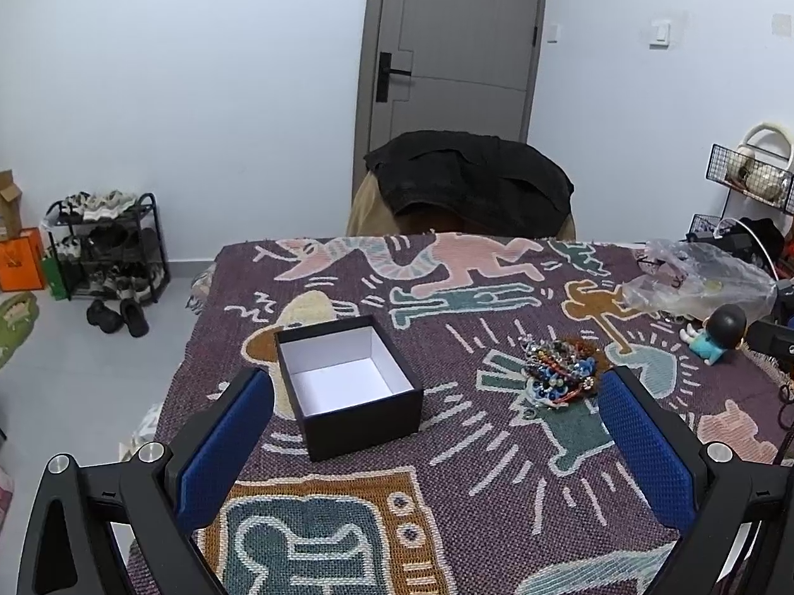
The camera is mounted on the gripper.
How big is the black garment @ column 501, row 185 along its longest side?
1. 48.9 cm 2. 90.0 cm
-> 1.
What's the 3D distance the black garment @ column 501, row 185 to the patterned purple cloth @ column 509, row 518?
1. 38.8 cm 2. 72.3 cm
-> 2.
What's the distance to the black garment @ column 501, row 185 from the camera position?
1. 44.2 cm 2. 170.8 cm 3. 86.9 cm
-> 3.
